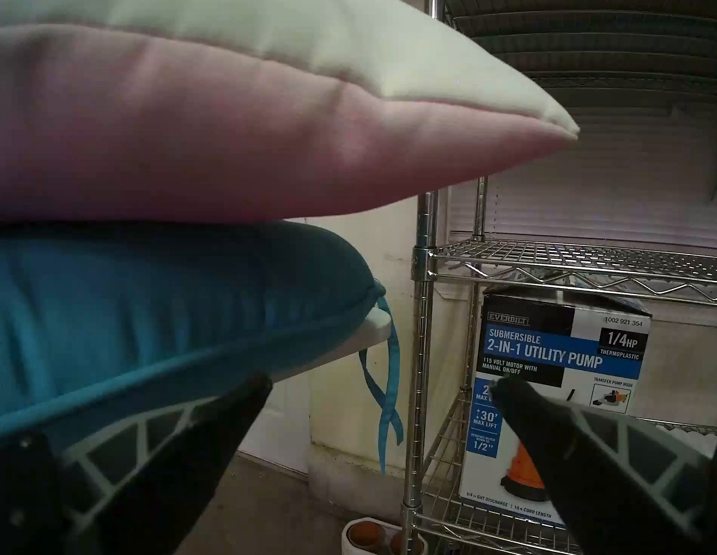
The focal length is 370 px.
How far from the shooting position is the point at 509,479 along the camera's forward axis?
488 mm

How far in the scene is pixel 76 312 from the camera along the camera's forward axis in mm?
112

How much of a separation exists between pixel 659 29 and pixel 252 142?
686mm

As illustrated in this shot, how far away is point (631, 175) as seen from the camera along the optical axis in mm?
792

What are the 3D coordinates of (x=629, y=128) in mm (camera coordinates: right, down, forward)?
(640, -362, 778)

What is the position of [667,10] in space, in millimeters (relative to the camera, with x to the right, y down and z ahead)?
(420, -378, 388)

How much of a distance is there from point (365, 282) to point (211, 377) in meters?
0.139

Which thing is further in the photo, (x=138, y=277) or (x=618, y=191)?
(x=618, y=191)

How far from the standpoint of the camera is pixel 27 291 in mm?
103

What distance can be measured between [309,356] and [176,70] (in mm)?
172

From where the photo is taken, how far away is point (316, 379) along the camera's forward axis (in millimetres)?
1259

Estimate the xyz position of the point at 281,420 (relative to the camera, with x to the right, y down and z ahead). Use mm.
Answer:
(-295, 540, 1373)

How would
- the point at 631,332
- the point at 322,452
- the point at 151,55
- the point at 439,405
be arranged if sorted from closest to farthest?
the point at 151,55 → the point at 631,332 → the point at 439,405 → the point at 322,452

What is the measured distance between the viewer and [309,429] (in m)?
1.317

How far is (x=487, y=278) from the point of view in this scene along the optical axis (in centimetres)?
45.0

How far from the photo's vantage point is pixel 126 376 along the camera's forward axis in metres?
0.119

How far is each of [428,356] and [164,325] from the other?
0.399 meters

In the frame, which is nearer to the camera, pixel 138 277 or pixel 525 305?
pixel 138 277

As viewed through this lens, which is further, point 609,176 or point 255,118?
point 609,176

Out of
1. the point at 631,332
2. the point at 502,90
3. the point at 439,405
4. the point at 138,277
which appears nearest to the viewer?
the point at 502,90

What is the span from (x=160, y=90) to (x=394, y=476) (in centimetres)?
124.1

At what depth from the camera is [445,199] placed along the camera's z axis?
970 mm

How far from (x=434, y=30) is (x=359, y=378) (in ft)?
3.724
